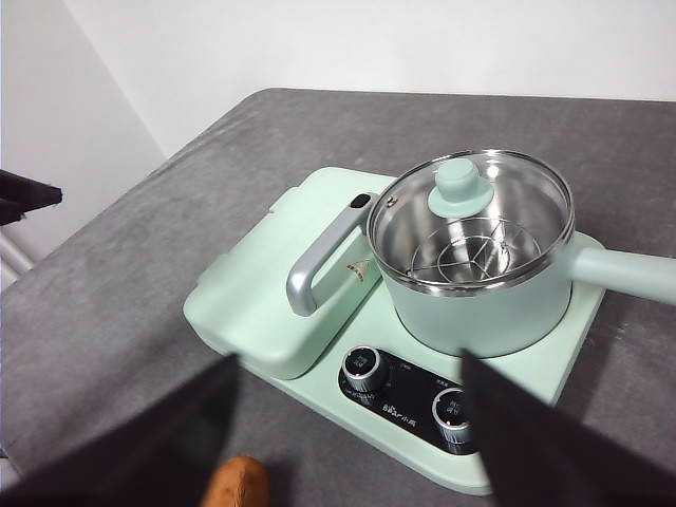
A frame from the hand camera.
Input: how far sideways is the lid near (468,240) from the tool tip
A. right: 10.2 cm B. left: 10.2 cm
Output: A.
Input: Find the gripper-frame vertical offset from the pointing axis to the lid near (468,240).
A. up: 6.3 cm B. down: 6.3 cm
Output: B.
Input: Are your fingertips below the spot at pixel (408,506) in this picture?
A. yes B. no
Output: B.
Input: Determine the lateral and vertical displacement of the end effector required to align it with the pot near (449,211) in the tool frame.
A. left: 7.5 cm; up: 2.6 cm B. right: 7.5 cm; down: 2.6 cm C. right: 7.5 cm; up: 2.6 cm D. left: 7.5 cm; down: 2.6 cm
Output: B.
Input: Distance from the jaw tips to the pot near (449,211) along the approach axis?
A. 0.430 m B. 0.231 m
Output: B.
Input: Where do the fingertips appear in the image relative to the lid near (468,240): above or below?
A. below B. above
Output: A.
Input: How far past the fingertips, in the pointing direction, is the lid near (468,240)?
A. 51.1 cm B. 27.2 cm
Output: B.
